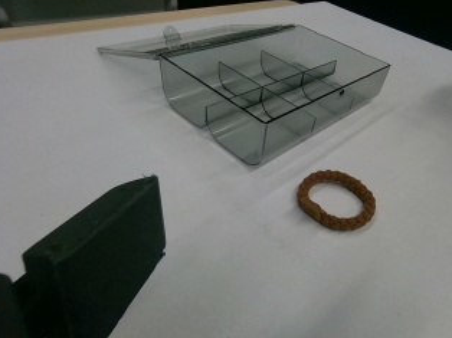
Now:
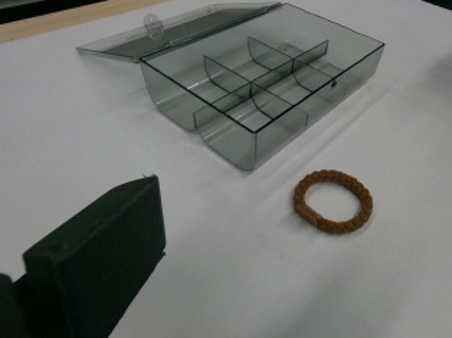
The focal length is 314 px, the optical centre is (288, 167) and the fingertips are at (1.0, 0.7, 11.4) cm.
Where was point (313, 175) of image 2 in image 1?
[318, 174]
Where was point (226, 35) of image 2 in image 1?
[241, 47]
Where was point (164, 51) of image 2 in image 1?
[183, 51]
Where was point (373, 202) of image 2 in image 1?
[376, 203]
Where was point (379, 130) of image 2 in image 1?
[382, 142]
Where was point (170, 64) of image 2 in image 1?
[187, 65]
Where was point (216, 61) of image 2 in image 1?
[230, 67]
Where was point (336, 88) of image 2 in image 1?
[342, 99]
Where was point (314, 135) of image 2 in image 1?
[319, 142]
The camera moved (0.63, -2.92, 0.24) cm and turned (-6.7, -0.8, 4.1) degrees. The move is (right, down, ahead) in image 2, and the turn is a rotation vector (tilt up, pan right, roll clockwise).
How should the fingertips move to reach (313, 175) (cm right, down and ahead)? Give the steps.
Match in image 1: (318, 174)
Lens distortion: small
With the camera's turn undone = (318, 174) rotated by (6.7, 0.8, -4.1) degrees = (322, 135)
Shift in y = 135 - 175 = -40 px
Pixels from centre = 135 - 167 = -32 px
Depth = (focal length * move down - pixels from centre * move ahead) / shift = (314 * (-2.92) - (-32) * 0.24) / (-40) = (-916.88 - (-7.68)) / (-40) = -909.2 / (-40) = 22.7 cm
Right of the camera = (x - centre x) * depth / focal length = (313 - 288) * 22.7 / 314 = 1.8 cm
Down from the camera = (y - centre y) * depth / focal length = (175 - 167) * 22.7 / 314 = 0.6 cm
Offset = (right, down, depth) - fingertips = (1.8, 0.6, 22.7) - (1.0, 0.7, 11.4) = (0.8, -0.1, 11.3) cm
Between the fingers? no
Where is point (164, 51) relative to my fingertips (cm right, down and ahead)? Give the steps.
Match in image 1: (183, 51)
Lens distortion: small
With the camera's turn undone = (183, 51) rotated by (6.7, 0.8, -4.1) degrees = (173, 16)
Shift in y = 16 - 51 = -35 px
Pixels from centre = 16 - 167 = -151 px
Depth = (focal length * move down - pixels from centre * move ahead) / shift = (314 * (-2.92) - (-151) * 0.24) / (-35) = (-916.88 - (-36.24)) / (-35) = -880.64 / (-35) = 25.2 cm
Right of the camera = (x - centre x) * depth / focal length = (164 - 288) * 25.2 / 314 = -10.0 cm
Down from the camera = (y - centre y) * depth / focal length = (51 - 167) * 25.2 / 314 = -9.3 cm
Offset = (right, down, depth) - fingertips = (-10.0, -9.3, 25.2) - (1.0, 0.7, 11.4) = (-11.0, -10.0, 13.8) cm
Between the fingers? no
